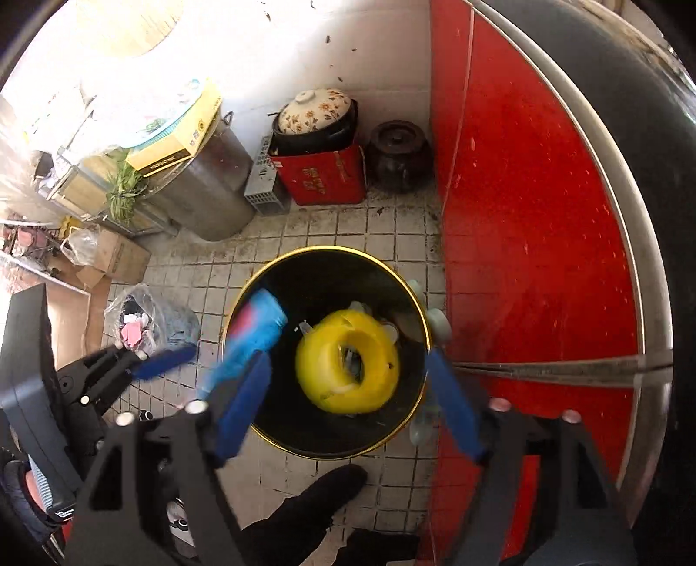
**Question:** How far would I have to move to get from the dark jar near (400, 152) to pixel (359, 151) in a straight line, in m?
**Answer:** 0.117

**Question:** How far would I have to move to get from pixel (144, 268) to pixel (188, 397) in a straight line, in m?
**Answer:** 0.678

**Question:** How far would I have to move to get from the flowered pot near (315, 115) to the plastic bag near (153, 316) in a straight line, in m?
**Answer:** 0.745

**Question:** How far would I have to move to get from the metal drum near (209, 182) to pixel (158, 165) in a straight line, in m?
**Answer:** 0.180

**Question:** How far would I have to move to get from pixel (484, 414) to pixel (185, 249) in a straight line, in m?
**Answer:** 1.198

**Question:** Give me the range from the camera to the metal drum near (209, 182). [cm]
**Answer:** 69.6

